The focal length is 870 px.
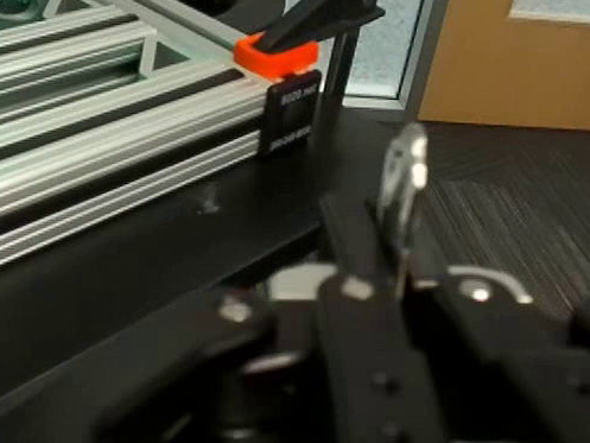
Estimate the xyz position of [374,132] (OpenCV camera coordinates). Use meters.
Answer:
(0.041, -0.048, 0.465)

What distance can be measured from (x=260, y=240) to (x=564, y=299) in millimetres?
1559

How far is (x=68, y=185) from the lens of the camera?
328 millimetres

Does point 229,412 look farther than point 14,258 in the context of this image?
No

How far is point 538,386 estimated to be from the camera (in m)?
0.10

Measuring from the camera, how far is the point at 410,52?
92.08 inches

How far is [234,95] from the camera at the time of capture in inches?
15.39

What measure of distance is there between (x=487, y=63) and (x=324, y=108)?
1955 mm

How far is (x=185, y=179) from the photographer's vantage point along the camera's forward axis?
38.5cm

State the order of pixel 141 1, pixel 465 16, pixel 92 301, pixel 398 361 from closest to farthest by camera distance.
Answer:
pixel 398 361, pixel 92 301, pixel 141 1, pixel 465 16

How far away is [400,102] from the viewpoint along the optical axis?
239.4 centimetres

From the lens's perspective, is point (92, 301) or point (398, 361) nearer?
point (398, 361)

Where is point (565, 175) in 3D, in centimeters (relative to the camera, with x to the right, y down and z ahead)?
(66.9, -12.0, 226.3)

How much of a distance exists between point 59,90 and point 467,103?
2.13 m

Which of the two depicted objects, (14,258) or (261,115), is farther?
(261,115)

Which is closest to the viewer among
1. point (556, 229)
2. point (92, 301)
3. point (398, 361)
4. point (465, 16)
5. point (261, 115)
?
point (398, 361)

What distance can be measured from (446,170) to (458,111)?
30.4cm

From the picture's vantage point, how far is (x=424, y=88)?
2.36 metres

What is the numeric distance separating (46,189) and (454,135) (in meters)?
2.10

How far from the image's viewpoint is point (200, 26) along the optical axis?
44.6 cm

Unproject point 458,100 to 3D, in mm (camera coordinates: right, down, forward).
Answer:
(437, -330, 2397)

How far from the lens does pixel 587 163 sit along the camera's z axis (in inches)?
91.76
